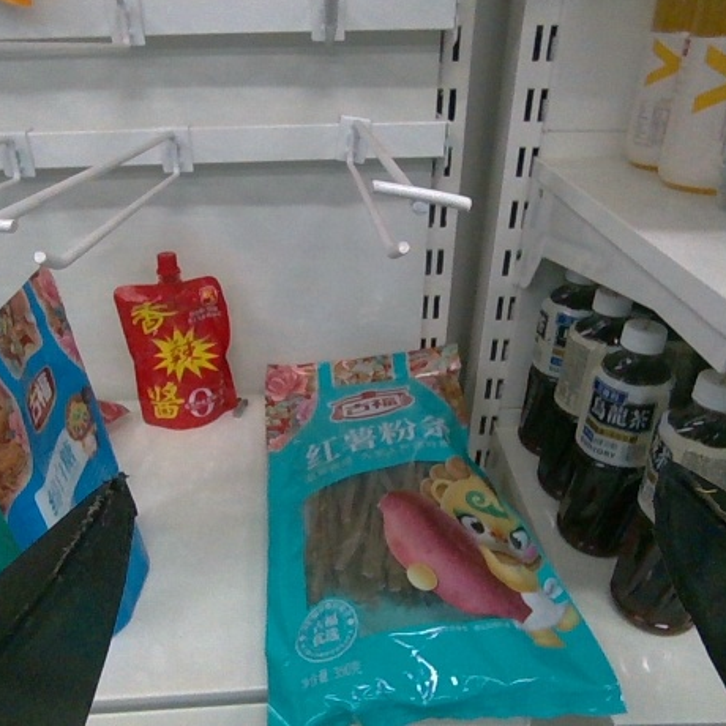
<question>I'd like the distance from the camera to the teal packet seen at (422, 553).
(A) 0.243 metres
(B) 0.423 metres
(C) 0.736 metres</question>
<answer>B</answer>
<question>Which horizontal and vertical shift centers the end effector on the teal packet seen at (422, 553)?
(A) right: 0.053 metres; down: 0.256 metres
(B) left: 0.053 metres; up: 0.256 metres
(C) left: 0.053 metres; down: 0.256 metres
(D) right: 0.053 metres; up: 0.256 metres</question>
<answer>A</answer>
